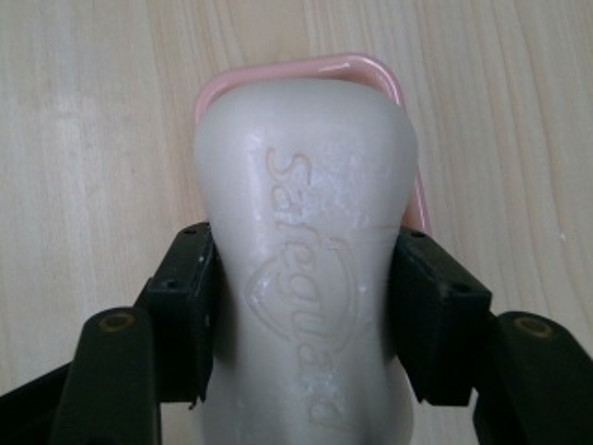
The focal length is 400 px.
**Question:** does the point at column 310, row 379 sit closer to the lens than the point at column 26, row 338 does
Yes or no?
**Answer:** yes

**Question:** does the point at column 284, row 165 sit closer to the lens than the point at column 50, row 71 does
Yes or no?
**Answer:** yes

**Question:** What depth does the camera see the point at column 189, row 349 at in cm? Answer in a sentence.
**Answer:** The point at column 189, row 349 sits 6.6 cm from the camera.

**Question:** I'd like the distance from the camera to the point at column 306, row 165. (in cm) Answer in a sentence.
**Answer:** From where the picture was taken, the point at column 306, row 165 is about 6.8 cm away.

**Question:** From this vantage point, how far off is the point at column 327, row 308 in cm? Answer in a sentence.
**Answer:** From the viewpoint of this photo, the point at column 327, row 308 is 6.8 cm away.

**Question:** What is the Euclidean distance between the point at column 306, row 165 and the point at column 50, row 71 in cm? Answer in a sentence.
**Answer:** As the crow flies, the point at column 306, row 165 to the point at column 50, row 71 is 17.1 cm.

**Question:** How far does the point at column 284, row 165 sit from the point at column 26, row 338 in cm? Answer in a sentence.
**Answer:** The real-world distance between the point at column 26, row 338 and the point at column 284, row 165 is approximately 16.6 cm.

